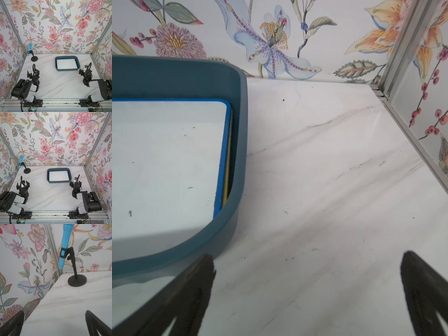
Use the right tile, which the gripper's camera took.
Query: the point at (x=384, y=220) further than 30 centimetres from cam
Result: nope
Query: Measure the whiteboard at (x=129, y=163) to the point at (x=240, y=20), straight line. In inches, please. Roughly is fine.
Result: roughly 12 inches
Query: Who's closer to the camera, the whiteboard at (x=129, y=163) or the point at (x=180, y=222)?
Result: The point at (x=180, y=222) is closest.
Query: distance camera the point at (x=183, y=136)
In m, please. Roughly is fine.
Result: Estimated at 0.24 metres.
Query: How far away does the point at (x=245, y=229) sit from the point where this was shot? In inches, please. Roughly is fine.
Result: Maybe 8 inches.
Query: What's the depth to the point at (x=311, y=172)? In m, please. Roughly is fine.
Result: Close to 0.25 metres.
